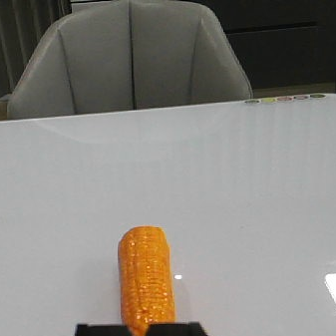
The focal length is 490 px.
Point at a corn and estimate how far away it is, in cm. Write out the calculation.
Position in the image: (146, 278)
Edges: (121, 290), (172, 285)
Size in pixels = √((172 - 121)² + (290 - 285)²) = 51 px
Real size ≈ 3.8 cm
Depth = focal length × real size / size in pixels = 490 × 3.8 / 51 = 36.5 cm
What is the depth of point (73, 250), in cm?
48.2
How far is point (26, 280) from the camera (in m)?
0.444
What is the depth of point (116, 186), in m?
0.604
